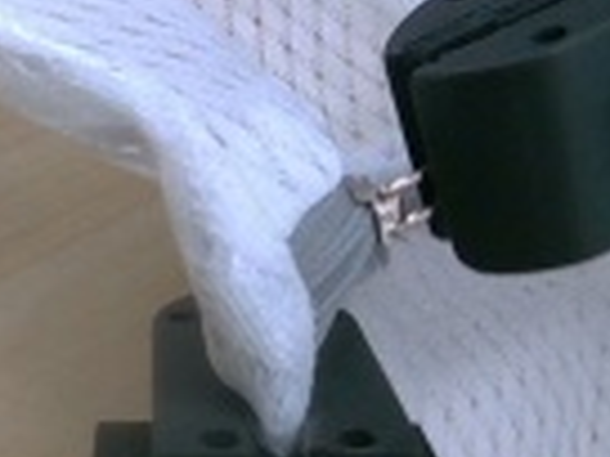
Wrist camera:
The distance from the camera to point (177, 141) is 9.2 cm.
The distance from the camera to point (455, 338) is 18.5 cm.
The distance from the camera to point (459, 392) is 18.3 cm.
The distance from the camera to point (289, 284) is 9.0 cm.
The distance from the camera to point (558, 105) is 9.0 cm.
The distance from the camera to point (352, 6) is 20.5 cm.
